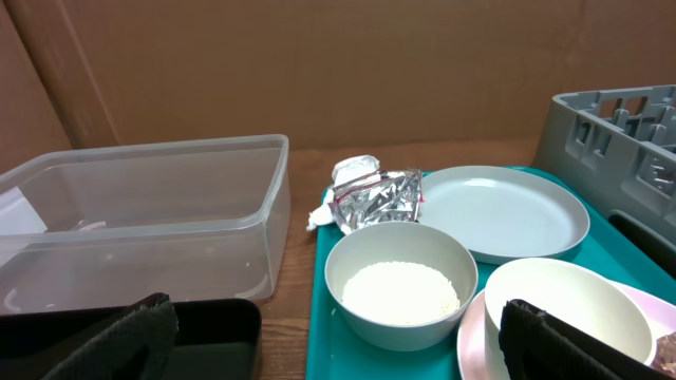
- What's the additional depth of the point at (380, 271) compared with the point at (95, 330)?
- 25.2 centimetres
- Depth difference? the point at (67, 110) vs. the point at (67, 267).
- 37.0 centimetres
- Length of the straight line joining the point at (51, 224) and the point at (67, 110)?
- 35.0 centimetres
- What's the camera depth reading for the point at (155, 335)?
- 8.6 centimetres
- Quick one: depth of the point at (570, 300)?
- 20.0 centimetres
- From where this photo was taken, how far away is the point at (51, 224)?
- 41.9 centimetres
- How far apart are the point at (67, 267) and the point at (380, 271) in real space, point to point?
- 27.0 centimetres
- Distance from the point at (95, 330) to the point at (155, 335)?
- 1.9 centimetres
